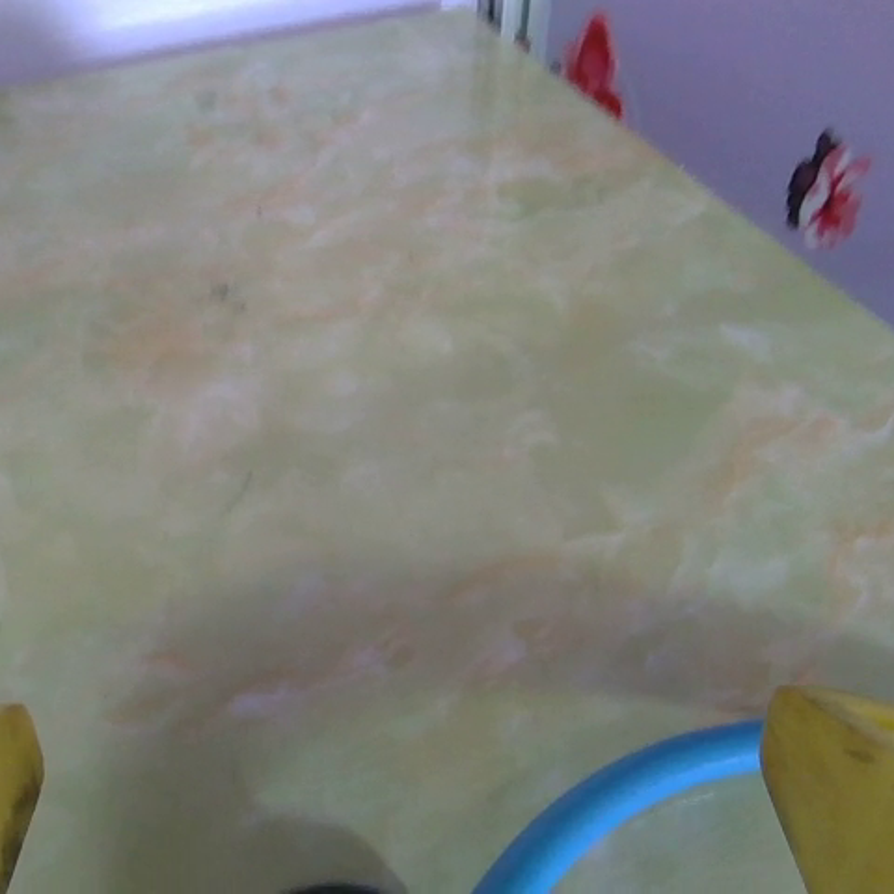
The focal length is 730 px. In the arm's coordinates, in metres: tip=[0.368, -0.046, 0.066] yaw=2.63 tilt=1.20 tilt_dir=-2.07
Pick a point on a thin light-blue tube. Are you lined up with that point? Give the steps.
Thin light-blue tube: at (697, 758)
Spot straight below the gripper: (411, 850)
Offset right in the picture: about 0.051 m
Offset up in the picture: about 0.011 m
Picture right, in the arm's axes = (cos(yaw), sin(yaw)) = (cos(2.63), sin(2.63)) = (-0.872, 0.490)
Picture up, in the arm's axes = (-sin(yaw), cos(yaw)) = (-0.490, -0.872)
Move = offset right * picture right + offset up * picture up = 0.051 * (-0.872, 0.490) + 0.011 * (-0.490, -0.872) = (-0.050, 0.015) m
Goal = tip + move = (0.368, -0.046) + (-0.050, 0.015) = (0.318, -0.031) m
Length of the move = sqrt((-0.050)^2 + 0.015^2) = 0.052 m
Lined up (within 0.02 m)? 0.052 >= 0.02, so no
